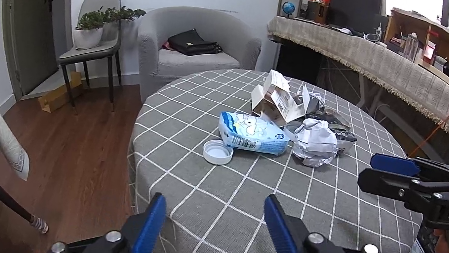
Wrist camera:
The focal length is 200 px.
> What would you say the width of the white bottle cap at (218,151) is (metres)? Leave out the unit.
0.034
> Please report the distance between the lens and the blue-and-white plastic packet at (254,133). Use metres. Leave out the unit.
0.231
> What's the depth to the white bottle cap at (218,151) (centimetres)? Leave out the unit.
21.5
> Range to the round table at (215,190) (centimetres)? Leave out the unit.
17.8
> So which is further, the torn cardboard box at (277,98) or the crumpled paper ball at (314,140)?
torn cardboard box
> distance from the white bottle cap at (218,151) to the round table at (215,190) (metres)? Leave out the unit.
0.050
